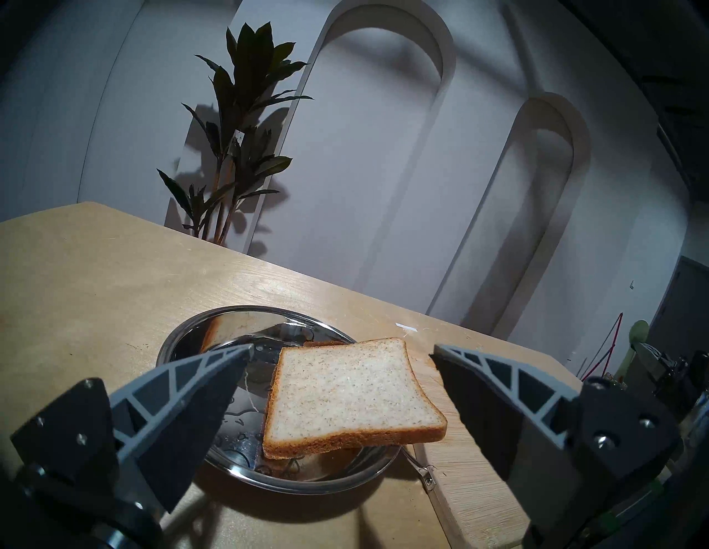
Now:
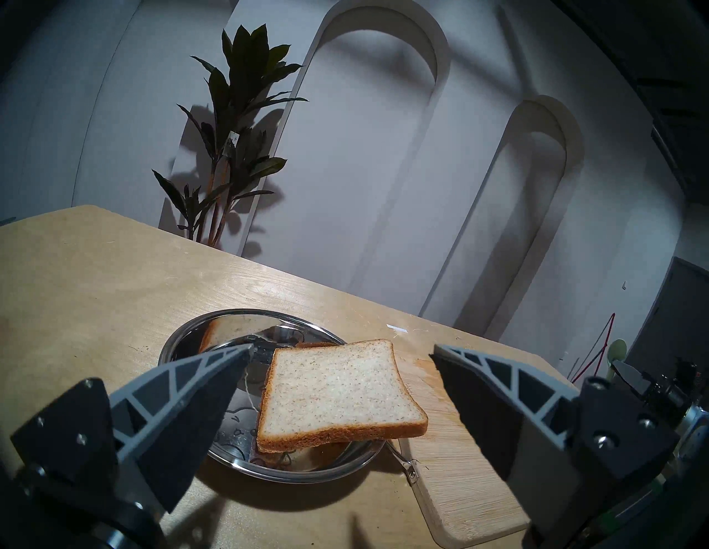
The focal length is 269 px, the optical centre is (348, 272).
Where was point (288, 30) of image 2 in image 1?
[292, 28]
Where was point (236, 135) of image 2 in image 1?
[241, 134]
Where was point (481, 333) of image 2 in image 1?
[489, 332]
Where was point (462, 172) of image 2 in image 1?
[468, 170]
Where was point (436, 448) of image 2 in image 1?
[453, 453]
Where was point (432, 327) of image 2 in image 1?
[441, 326]
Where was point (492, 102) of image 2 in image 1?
[498, 99]
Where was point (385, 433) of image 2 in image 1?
[401, 438]
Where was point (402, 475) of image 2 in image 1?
[418, 482]
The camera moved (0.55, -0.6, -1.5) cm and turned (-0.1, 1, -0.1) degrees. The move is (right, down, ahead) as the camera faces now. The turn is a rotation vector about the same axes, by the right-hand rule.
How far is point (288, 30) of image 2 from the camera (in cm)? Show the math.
In image 1: (292, 28)
Lens distortion: too large to triangulate
Depth by eye ≈ 126.6 cm
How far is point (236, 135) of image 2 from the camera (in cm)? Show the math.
In image 1: (241, 134)
Lens distortion: too large to triangulate
Depth by eye ≈ 128.1 cm
